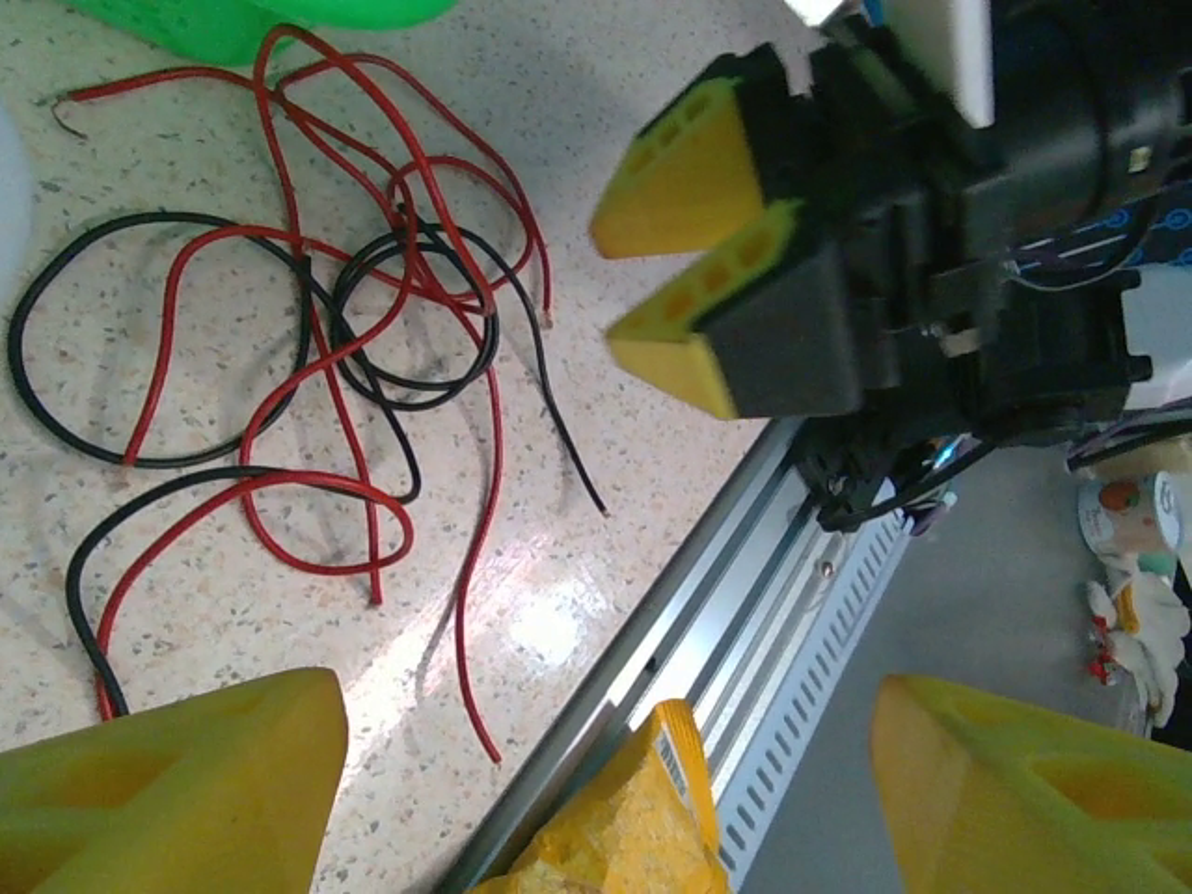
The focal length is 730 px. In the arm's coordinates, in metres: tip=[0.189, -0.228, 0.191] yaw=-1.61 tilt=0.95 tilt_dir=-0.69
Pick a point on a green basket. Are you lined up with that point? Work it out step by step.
Green basket: at (220, 32)
Where the gripper would land, going straight down: (245, 651)
Gap right in the image: about -0.036 m
Gap up in the image: about 0.192 m
Image right, in the arm's axes = (cos(yaw), sin(yaw)) = (cos(-1.61), sin(-1.61)) = (-0.039, -0.999)
Image up, in the arm's axes = (-sin(yaw), cos(yaw)) = (0.999, -0.039)
Move = gap right * image right + gap up * image up = -0.036 * (-0.039, -0.999) + 0.192 * (0.999, -0.039) = (0.193, 0.028) m
Goal = tip + move = (0.189, -0.228) + (0.193, 0.028) = (0.382, -0.200) m
Distance to move = sqrt(0.193^2 + 0.028^2) = 0.195 m
Lined up (within 0.02 m)? 0.195 >= 0.02, so no
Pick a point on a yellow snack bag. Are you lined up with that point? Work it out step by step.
Yellow snack bag: at (639, 833)
Where the gripper would land, going straight down: (245, 651)
Gap right in the image: about 0.139 m
Gap up in the image: about -0.069 m
Image right, in the arm's axes = (cos(yaw), sin(yaw)) = (cos(-1.61), sin(-1.61)) = (-0.039, -0.999)
Image up, in the arm's axes = (-sin(yaw), cos(yaw)) = (0.999, -0.039)
Move = gap right * image right + gap up * image up = 0.139 * (-0.039, -0.999) + (-0.069) * (0.999, -0.039) = (-0.074, -0.136) m
Goal = tip + move = (0.189, -0.228) + (-0.074, -0.136) = (0.115, -0.364) m
Distance to move = sqrt((-0.074)^2 + (-0.136)^2) = 0.155 m
Lined up (within 0.02 m)? 0.155 >= 0.02, so no
